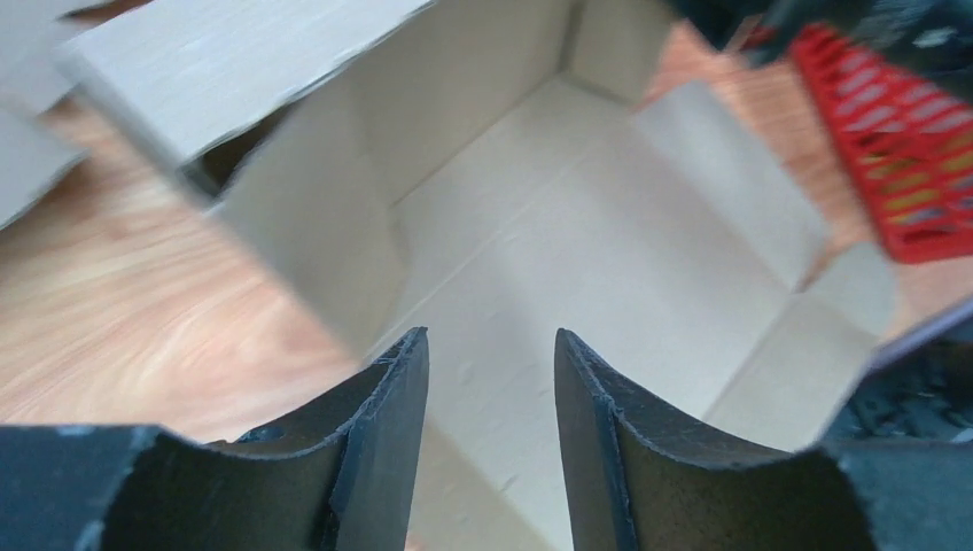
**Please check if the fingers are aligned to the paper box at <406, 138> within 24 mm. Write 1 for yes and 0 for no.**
0

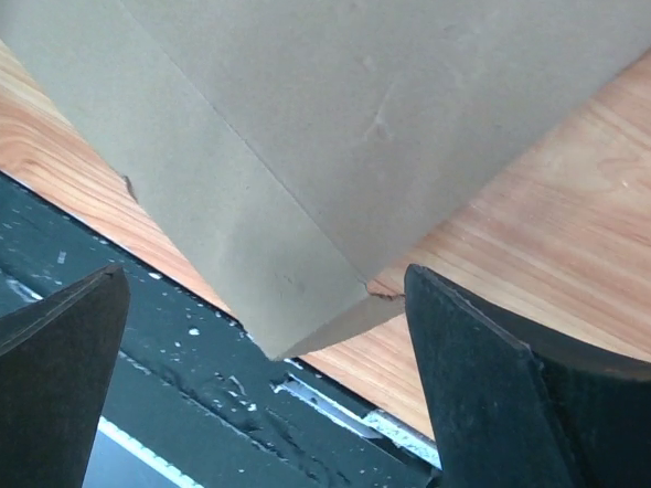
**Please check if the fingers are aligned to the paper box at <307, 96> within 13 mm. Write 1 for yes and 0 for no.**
0

